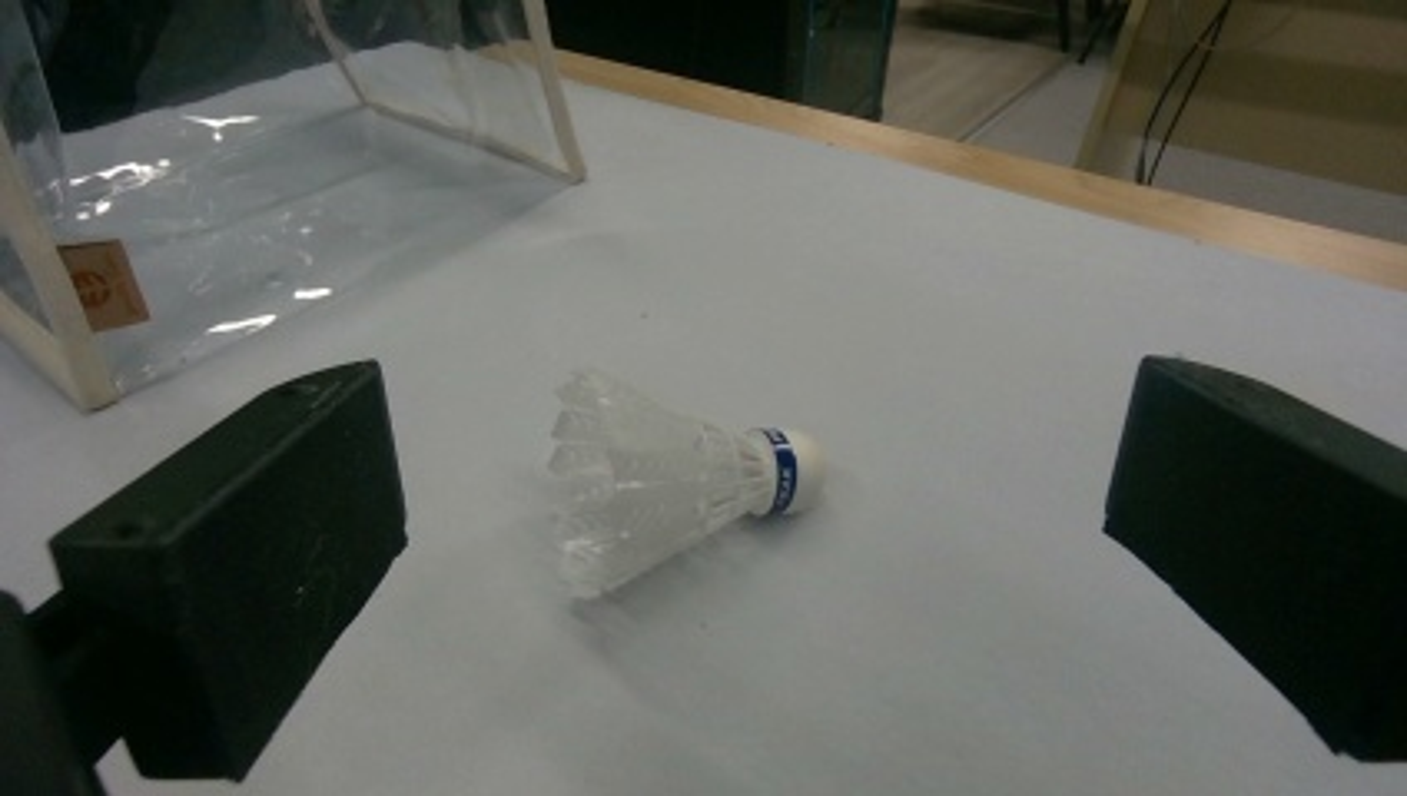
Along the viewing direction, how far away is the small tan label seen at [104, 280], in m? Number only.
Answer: 0.251
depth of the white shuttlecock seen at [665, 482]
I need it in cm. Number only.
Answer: 18.9
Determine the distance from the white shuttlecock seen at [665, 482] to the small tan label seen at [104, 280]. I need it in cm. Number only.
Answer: 21.9
